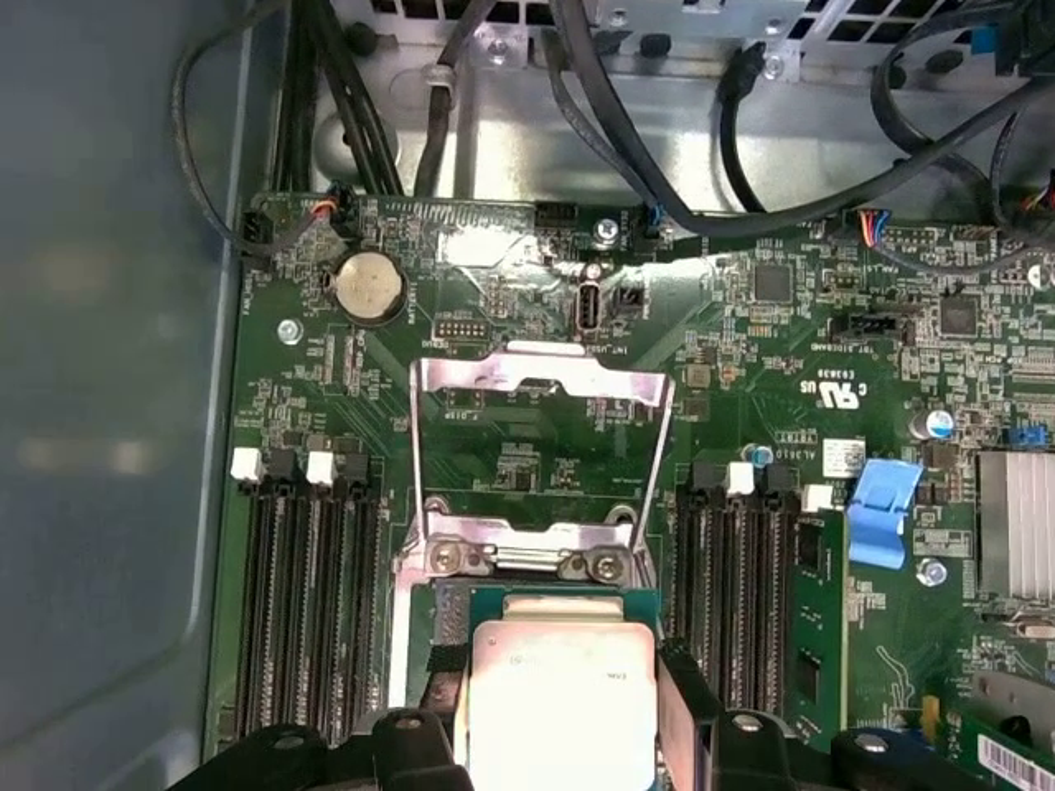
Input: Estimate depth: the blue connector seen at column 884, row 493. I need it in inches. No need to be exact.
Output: 7 in
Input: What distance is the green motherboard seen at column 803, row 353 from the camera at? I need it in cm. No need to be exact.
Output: 20 cm
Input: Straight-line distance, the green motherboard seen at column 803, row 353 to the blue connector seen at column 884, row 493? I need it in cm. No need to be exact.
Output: 5 cm
